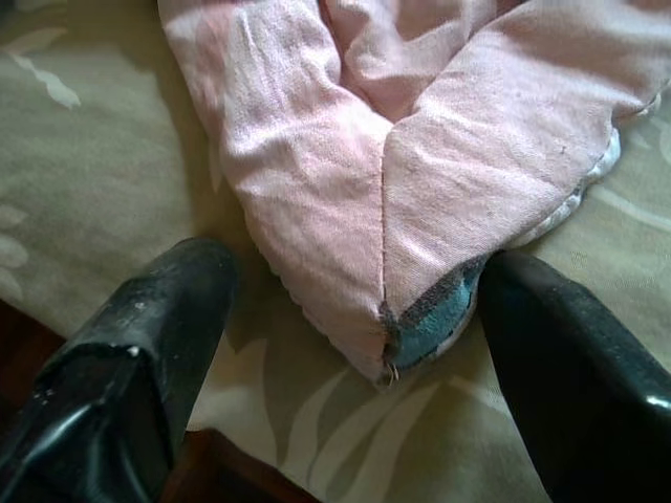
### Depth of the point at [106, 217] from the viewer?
4.7 in

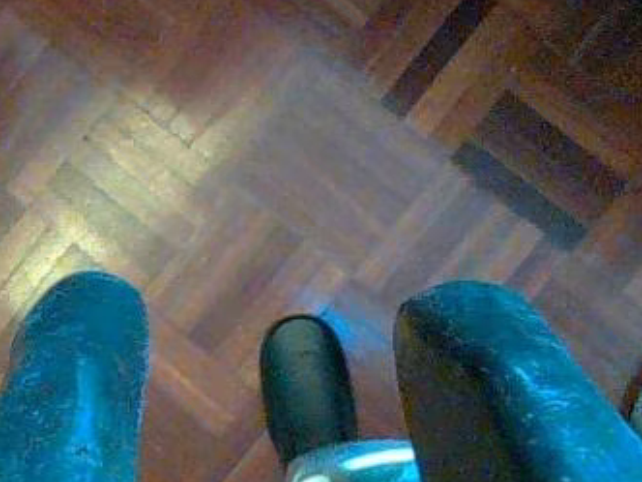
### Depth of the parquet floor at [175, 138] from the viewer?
25.8 in

